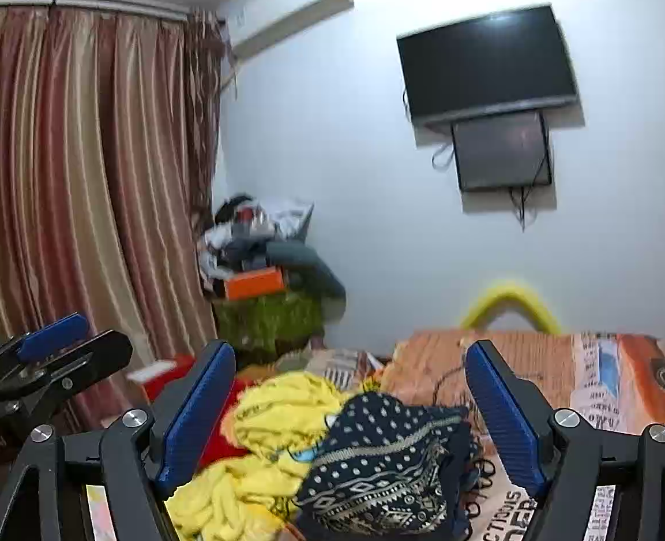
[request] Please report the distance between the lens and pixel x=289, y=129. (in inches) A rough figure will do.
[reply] 74 in
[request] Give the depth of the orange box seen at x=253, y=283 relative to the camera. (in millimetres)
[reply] 1603 mm
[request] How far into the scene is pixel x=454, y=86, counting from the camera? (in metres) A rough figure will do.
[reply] 1.27 m
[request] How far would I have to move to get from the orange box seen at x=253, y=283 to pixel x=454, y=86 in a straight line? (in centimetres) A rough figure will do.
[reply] 123 cm
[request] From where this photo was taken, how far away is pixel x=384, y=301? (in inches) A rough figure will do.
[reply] 71 in
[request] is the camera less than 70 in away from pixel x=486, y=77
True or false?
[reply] true
